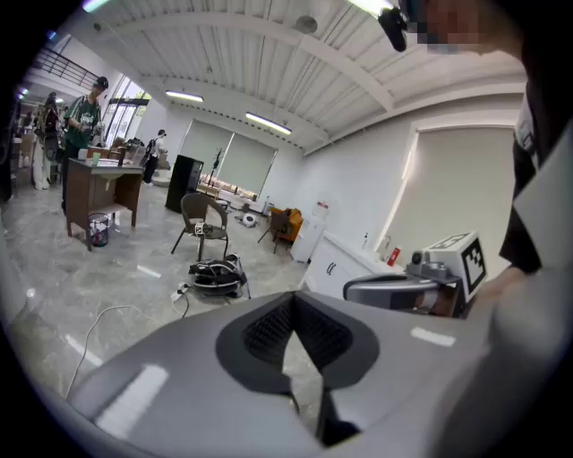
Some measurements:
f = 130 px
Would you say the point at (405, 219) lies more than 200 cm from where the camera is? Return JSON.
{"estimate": false}
